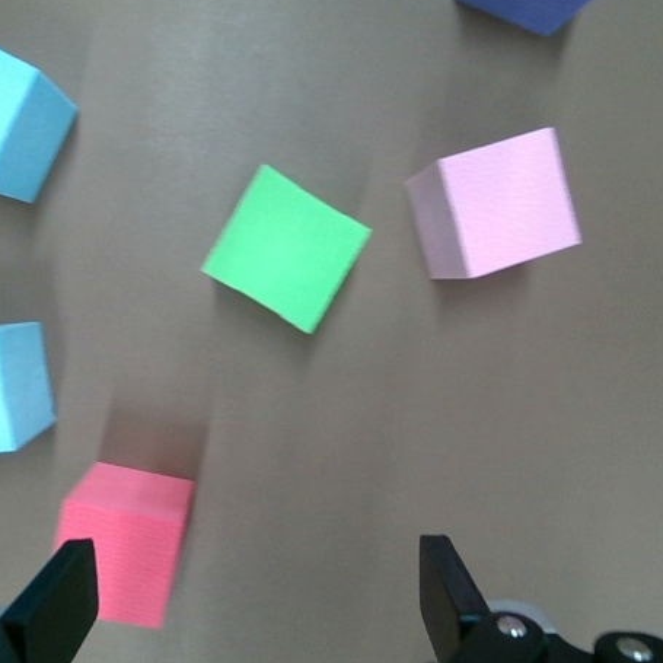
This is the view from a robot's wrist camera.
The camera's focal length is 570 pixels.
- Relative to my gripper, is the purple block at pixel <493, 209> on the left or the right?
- Right.
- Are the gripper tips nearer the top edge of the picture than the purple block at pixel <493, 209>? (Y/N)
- N.
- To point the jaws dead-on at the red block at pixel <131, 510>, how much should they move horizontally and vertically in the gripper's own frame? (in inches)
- 2.8 in left and 1.5 in down.
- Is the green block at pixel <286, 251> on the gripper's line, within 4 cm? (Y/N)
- N.
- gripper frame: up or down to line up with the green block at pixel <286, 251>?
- Up.
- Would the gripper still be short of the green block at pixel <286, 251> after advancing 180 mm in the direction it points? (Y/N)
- N.
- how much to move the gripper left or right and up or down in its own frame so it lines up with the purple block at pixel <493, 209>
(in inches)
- 4.3 in right and 4.4 in up.
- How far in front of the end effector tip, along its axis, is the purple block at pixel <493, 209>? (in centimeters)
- 12.6 cm.
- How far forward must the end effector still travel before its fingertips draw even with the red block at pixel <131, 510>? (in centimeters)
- 11.6 cm.
